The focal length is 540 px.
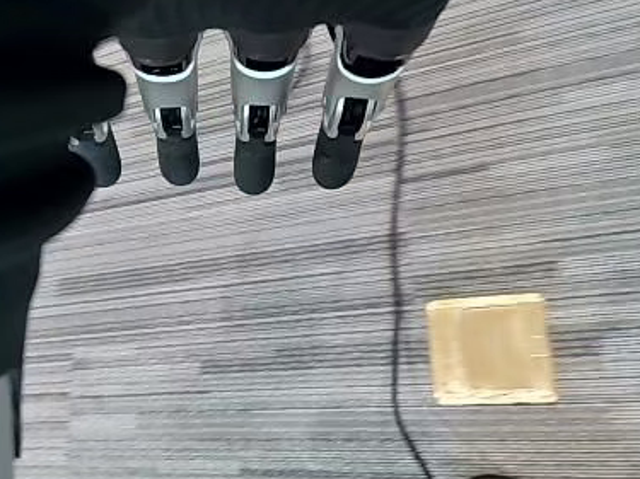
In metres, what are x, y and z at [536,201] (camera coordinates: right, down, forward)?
(0.218, -0.036, 0.617)

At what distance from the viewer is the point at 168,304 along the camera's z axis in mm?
659

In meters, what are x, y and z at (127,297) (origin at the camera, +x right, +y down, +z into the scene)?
(-0.253, 0.075, 0.674)

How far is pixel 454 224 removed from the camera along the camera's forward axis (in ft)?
2.042

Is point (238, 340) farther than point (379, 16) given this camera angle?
Yes

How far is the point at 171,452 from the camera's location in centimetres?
61.8

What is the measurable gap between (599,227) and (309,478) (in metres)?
0.393

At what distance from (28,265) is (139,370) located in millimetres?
651

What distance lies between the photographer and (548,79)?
650mm

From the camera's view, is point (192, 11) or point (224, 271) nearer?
point (192, 11)

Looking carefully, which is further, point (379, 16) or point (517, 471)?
point (517, 471)

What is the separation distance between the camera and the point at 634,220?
0.600 m

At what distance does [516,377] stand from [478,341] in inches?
1.90

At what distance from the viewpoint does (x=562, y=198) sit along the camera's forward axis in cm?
61.4

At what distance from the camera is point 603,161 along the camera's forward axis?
0.618 metres

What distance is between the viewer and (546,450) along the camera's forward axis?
560 mm

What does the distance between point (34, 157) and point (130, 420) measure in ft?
2.186

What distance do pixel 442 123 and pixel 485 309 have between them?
0.697 ft

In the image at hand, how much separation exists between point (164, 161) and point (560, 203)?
518mm

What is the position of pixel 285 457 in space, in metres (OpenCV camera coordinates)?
(-0.038, 0.247, 0.595)

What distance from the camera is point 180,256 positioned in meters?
0.670
